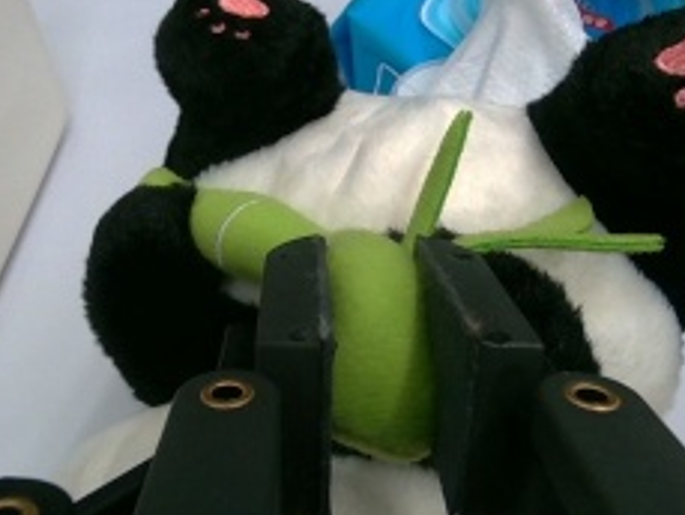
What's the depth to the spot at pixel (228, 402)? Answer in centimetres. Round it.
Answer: 7
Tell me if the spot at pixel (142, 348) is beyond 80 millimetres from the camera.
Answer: Yes.
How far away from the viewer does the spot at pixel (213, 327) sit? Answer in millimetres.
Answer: 160
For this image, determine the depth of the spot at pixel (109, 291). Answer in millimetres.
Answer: 154
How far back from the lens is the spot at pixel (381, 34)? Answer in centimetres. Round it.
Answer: 34
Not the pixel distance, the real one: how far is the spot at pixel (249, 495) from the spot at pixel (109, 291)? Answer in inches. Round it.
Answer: 4
